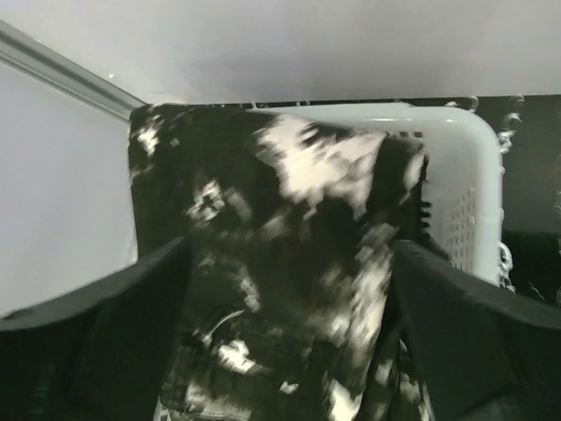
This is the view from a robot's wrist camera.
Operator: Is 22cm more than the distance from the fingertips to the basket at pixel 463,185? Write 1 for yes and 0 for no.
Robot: 1
